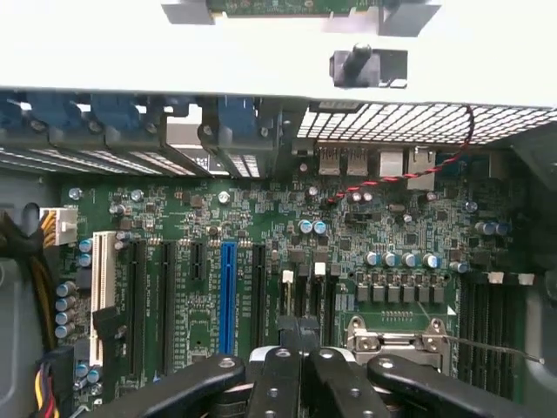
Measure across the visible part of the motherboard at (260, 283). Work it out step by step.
True span ~ 27.0 cm
Edge pixels: (70, 287), (464, 279)
Apparent span = sqrt((464 - 70)**2 + (287 - 279)**2) = 394 px
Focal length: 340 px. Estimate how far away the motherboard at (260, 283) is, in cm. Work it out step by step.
Depth = focal length * true span / apparent span = 340 * 27.0 / 394 = 23.3 cm
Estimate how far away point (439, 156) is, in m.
0.225
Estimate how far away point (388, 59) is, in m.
0.084
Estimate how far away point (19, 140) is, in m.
0.125
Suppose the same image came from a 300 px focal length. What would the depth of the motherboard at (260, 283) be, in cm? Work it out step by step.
Depth = focal length * true span / apparent span = 300 * 27.0 / 394 = 20.6 cm
